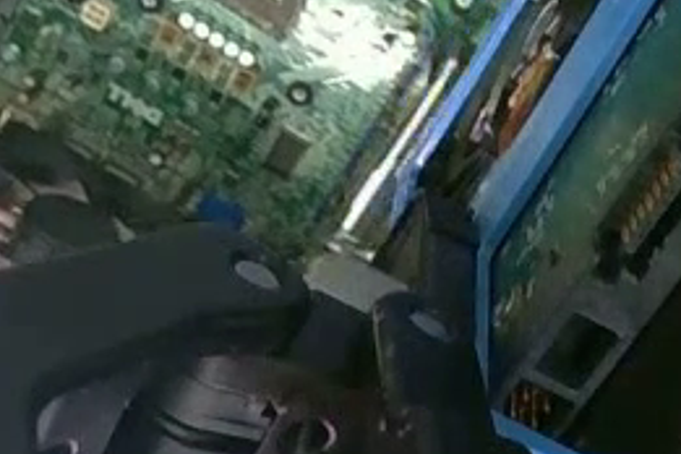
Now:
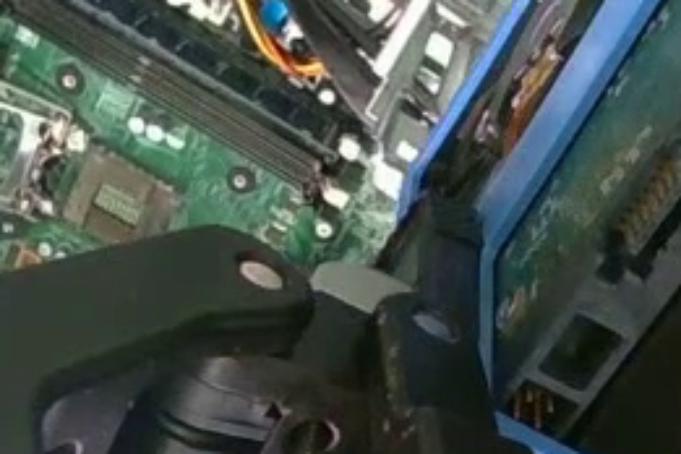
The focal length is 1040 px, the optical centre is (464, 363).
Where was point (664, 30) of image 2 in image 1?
moved
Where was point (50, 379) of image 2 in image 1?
on the gripper
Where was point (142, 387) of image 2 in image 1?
on the gripper
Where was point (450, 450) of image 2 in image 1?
on the gripper
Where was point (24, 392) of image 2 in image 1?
on the gripper
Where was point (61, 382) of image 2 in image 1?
on the gripper
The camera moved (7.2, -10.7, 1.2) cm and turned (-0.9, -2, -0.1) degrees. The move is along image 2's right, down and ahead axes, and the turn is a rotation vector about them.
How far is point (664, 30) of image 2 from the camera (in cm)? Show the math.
Match in image 1: it moved, so can't triangulate
Depth by eye ≈ 12.8 cm
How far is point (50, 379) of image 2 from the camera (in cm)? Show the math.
Match in image 1: it moves with the camera, so can't triangulate
Depth by eye ≈ 8.1 cm
